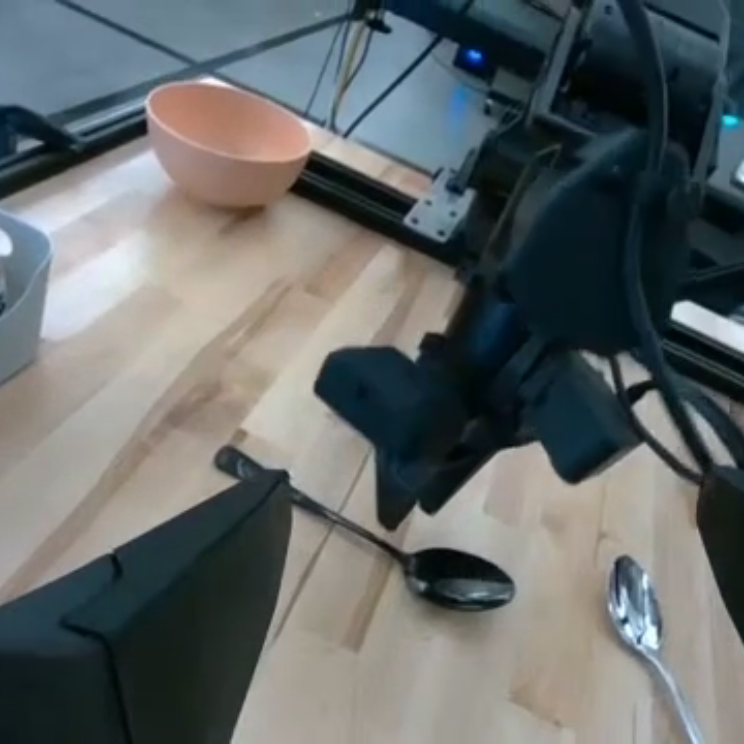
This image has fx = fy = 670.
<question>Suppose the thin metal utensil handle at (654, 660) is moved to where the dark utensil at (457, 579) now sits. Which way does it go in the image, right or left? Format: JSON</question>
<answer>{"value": "left"}</answer>
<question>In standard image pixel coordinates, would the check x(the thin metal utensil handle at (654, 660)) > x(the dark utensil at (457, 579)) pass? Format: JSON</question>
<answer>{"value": "yes"}</answer>
